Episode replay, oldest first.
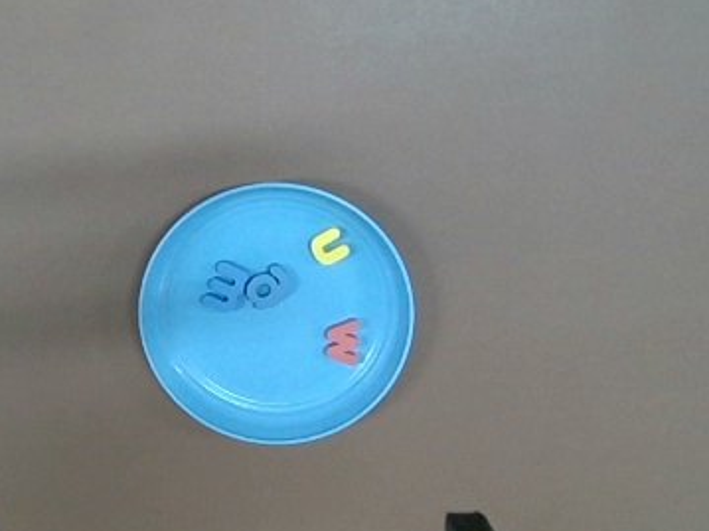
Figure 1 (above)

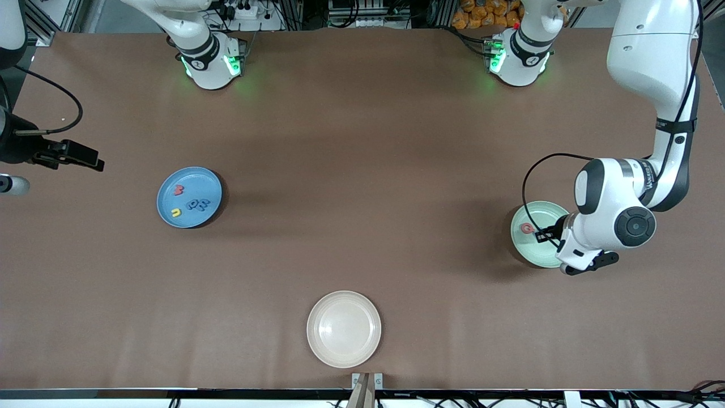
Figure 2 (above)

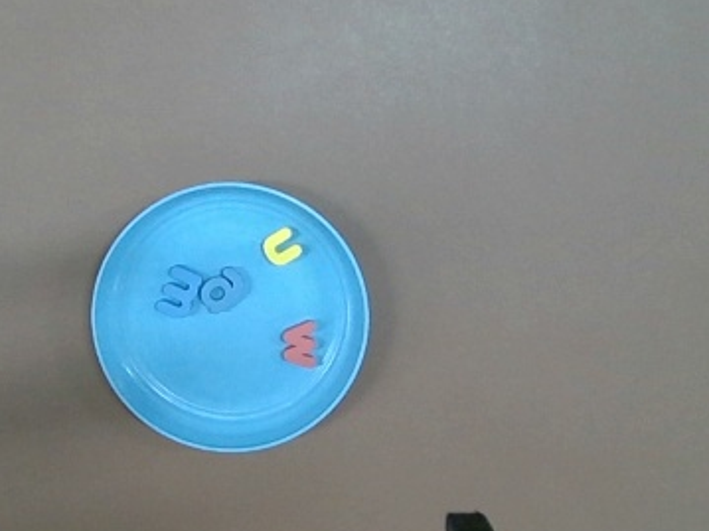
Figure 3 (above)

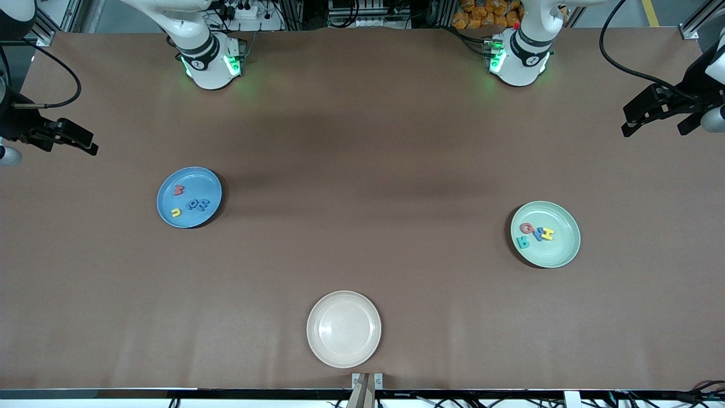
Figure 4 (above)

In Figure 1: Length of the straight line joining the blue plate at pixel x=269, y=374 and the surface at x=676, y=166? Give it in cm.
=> The distance is about 33 centimetres.
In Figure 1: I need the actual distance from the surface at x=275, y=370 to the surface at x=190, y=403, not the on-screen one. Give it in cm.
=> Straight line: 7 centimetres.
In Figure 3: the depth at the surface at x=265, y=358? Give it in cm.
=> 57 centimetres from the camera.
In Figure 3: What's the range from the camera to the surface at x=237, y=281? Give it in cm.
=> It's 55 centimetres away.
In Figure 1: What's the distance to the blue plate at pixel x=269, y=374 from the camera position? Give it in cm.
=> About 58 centimetres from the camera.
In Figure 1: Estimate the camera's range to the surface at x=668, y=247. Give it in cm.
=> Maybe 58 centimetres.
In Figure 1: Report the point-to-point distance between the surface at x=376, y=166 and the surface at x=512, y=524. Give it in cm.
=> The distance is about 31 centimetres.
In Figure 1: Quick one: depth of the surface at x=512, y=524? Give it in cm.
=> About 63 centimetres from the camera.
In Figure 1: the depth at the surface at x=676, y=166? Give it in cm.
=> Looks like 56 centimetres.
